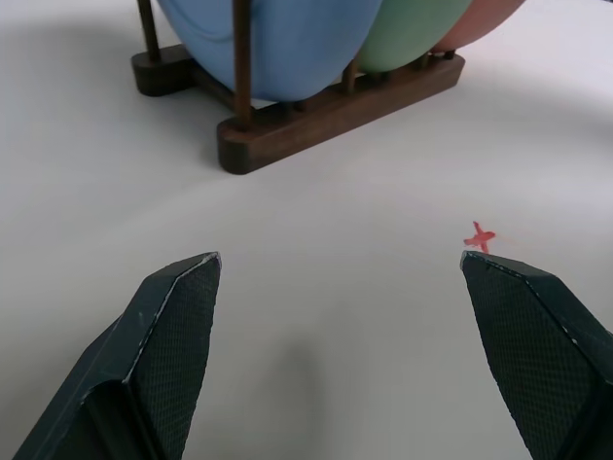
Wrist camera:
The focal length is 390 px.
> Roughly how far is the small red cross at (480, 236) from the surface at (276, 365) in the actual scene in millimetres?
About 118 mm
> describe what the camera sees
Two dark textured gripper fingers are open over a white surface, with a dark brown rack holding blue, green and reddish rounded dishes behind them and a small red cross to the right.
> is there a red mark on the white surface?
Yes, there is.
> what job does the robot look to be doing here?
It looks like a dish-handling task with the rack, though the gripper is empty so it's unclear whether it's loading or unloading.
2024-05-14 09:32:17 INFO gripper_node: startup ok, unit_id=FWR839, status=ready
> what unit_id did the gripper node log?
FWR839
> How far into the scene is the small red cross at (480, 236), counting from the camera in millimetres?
About 185 mm
